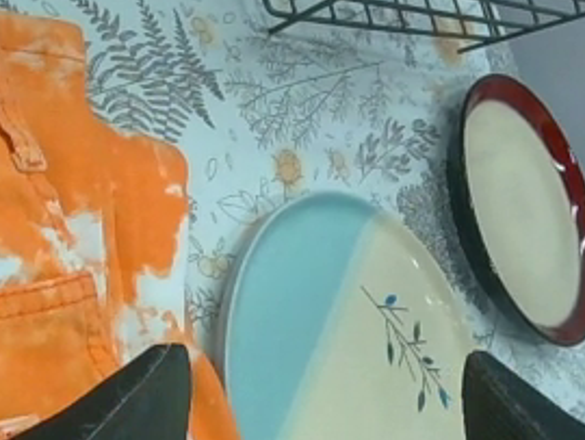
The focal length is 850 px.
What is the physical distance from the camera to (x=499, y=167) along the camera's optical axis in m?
0.62

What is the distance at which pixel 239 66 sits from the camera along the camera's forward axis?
0.44 meters

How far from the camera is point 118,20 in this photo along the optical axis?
0.39m

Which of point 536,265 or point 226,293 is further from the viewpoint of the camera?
point 536,265

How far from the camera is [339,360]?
1.380 ft

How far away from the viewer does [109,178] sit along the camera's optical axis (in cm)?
32.3

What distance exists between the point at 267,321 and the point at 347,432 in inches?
2.77

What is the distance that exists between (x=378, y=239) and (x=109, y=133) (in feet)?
0.61

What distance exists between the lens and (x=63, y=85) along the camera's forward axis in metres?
0.32

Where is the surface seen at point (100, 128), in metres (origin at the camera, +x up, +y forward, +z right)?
(0.034, 0.330, -0.073)

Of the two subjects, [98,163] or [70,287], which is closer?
[70,287]

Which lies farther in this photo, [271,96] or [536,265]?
[536,265]

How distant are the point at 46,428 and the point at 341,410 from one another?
0.32 m

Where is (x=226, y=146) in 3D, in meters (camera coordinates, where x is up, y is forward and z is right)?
(0.035, 0.416, -0.031)

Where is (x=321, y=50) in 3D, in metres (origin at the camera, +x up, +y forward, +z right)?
(0.098, 0.500, 0.017)

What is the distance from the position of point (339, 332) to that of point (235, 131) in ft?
0.37

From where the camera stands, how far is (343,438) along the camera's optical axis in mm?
407

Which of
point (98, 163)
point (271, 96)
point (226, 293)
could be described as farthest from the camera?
point (271, 96)

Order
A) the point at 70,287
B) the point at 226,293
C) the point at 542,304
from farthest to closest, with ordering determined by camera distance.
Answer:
the point at 542,304
the point at 226,293
the point at 70,287

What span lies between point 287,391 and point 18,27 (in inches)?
7.55

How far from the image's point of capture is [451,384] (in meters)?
0.49

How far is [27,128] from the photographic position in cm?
28.3

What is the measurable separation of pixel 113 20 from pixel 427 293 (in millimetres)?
234
